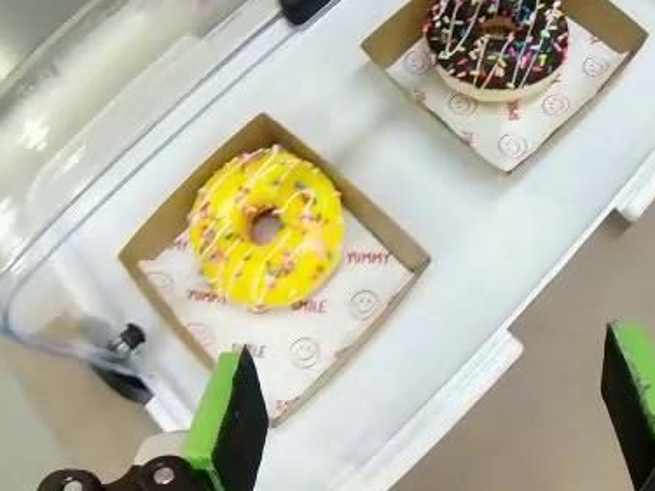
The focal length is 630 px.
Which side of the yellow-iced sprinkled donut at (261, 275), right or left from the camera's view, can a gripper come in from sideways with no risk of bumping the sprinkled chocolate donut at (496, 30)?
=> left
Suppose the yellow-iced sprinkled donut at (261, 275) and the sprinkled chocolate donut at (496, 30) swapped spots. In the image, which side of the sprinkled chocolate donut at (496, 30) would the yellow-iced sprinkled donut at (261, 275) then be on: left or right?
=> right
